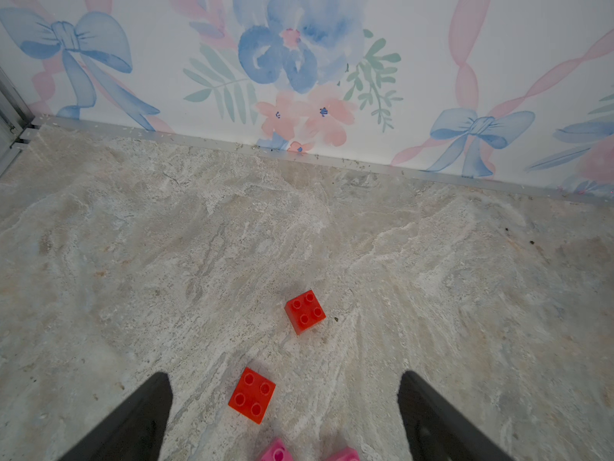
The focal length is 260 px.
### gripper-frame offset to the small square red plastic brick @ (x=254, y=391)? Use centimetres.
left 2.8, down 12.8, forward 8.2

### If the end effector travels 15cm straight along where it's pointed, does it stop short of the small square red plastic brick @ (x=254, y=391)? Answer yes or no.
No.

